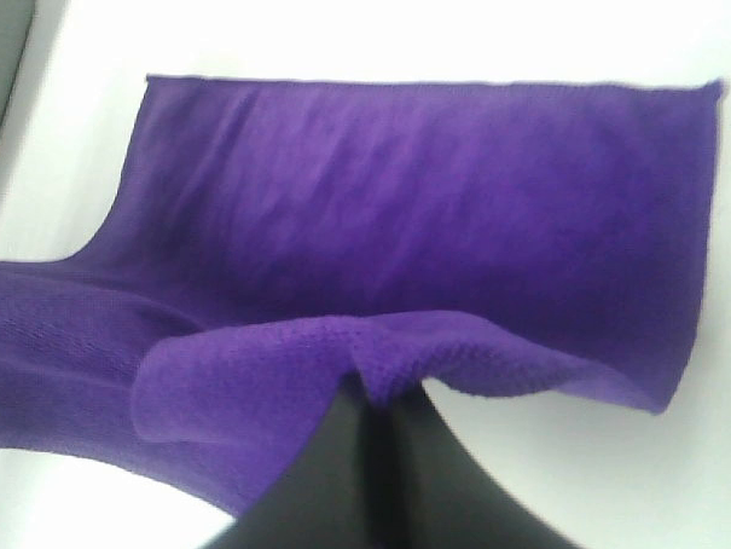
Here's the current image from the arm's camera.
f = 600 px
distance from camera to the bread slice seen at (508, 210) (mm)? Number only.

bread slice not visible

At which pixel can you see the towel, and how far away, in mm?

(434, 208), 264 millimetres

